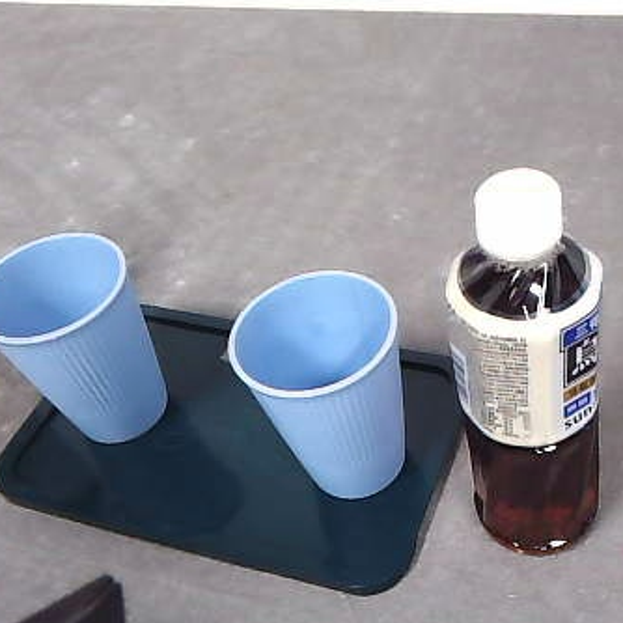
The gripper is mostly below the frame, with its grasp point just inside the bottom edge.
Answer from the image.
Query: In the hand cam, gripper up or down to aim squarely at the white cap located at column 519, row 200?
Result: Up.
Query: Find: distance between gripper tips and the tray located at column 213, row 485. Round it.
Result: Around 38 centimeters.
Query: How far sideways must you move the gripper to be aligned with the bottle located at column 525, row 290? Round it.
Result: 4 centimeters to the right.
Query: Is the white cap located at column 519, row 200 found on the right side of the jaws from the camera's view? Return a boolean.
Result: True
Query: How much more forward travel do the fingers need to be level with the white cap located at column 519, row 200? Round it.
Result: Around 19 centimeters.
